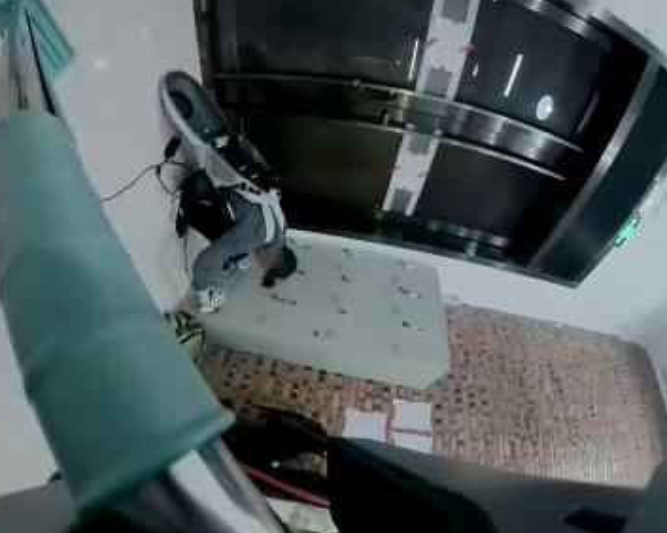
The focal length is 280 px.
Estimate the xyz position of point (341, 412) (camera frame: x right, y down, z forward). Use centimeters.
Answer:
(7.1, 94.5, 171.5)

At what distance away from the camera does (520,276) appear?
2268 mm

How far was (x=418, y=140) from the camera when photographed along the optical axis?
1.798 m

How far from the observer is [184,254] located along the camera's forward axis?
1568 mm

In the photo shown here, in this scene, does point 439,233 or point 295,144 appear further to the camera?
point 439,233

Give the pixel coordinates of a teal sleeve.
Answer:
[65, 297]

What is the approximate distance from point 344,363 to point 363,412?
361 mm

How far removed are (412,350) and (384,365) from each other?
198 millimetres

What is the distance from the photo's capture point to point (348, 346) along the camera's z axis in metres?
1.657

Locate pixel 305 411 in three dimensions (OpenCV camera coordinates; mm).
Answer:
(-161, 928, 1684)

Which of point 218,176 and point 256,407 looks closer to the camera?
point 218,176

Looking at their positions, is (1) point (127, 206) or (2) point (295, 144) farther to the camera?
(2) point (295, 144)

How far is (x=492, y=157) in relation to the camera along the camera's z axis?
1815 mm

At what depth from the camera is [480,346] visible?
7.406 ft

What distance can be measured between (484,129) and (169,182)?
1.879 meters

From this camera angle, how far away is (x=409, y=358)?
1.682 meters

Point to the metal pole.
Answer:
[197, 526]

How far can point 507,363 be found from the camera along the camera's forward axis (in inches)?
86.30

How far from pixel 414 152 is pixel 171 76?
1.494 metres
